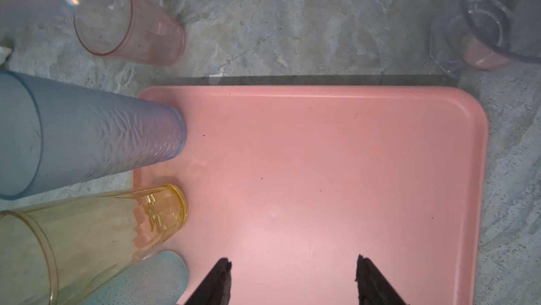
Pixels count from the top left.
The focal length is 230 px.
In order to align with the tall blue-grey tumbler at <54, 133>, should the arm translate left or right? Left, judging by the image.
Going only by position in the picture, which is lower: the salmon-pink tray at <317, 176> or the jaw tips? The jaw tips are lower in the picture.
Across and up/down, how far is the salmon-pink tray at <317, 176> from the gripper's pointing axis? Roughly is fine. Move 3 cm to the right and 5 cm down.
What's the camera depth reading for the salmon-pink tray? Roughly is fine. Its depth is about 24 cm.
